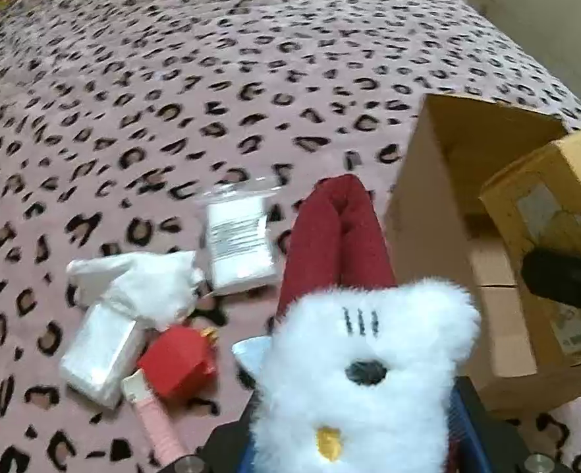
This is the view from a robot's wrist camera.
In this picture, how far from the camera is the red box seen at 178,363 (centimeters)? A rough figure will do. approx. 31 centimeters
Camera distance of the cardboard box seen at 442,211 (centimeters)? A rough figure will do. approx. 27 centimeters
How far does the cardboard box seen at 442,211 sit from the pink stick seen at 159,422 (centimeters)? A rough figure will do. approx. 28 centimeters
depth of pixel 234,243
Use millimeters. approx. 384 millimeters
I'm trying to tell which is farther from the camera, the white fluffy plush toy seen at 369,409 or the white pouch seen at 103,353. the white pouch
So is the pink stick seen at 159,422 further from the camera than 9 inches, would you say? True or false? true
